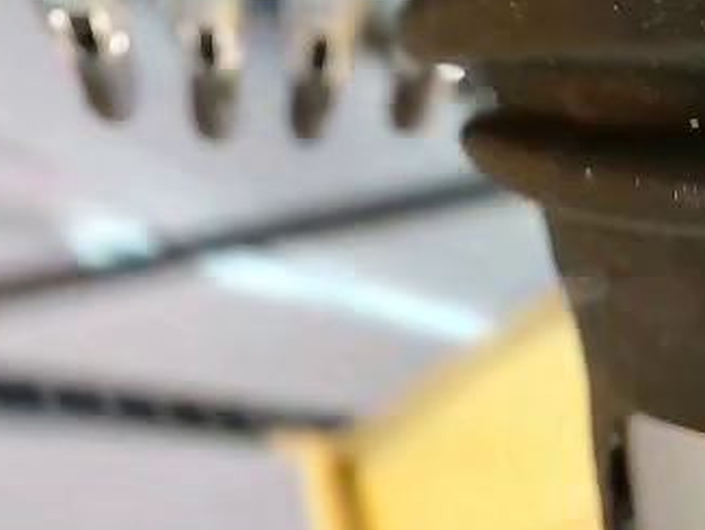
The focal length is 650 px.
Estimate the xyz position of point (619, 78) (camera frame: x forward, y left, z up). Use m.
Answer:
(0.074, -0.027, 0.019)

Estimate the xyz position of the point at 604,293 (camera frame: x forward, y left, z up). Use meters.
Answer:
(0.094, -0.033, -0.004)

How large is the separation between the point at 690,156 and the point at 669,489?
50 millimetres

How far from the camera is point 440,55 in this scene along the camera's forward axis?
0.280 ft

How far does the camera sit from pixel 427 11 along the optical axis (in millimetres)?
84

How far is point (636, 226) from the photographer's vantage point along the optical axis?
0.077 metres

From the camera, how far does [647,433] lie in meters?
0.100

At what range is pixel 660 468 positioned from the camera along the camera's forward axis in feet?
0.326

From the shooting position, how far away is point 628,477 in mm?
105

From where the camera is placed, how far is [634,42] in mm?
66

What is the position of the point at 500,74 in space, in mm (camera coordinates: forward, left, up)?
(88, -18, 24)

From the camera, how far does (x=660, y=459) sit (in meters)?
0.099

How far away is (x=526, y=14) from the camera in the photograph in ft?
0.233

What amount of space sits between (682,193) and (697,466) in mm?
43

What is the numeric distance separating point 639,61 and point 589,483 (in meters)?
0.410
